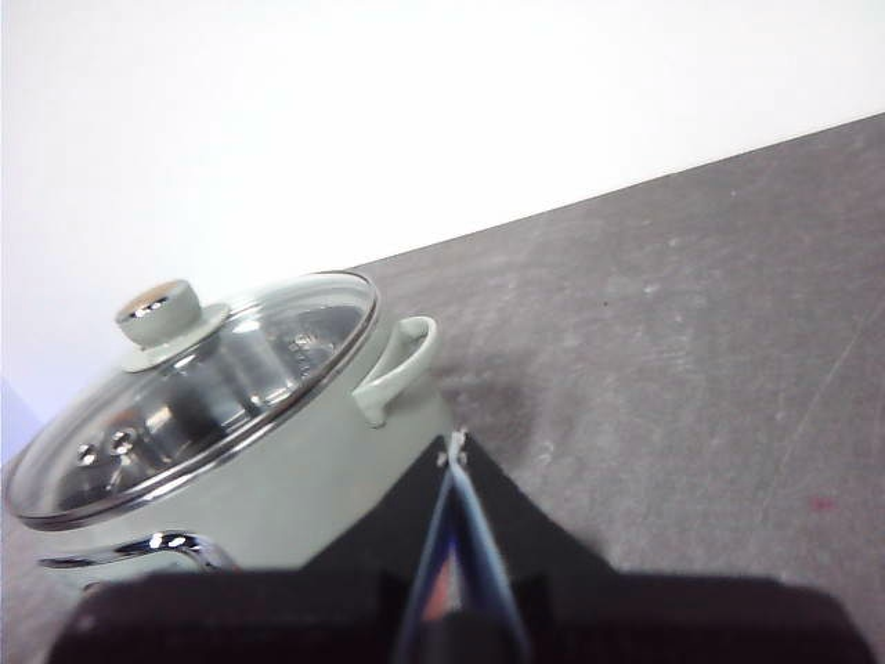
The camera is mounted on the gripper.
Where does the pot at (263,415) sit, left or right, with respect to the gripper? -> The answer is left.
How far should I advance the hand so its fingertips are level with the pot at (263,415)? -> About 5.7 in.
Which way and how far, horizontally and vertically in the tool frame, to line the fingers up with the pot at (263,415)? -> Shift 3.5 in left and 2.8 in down.
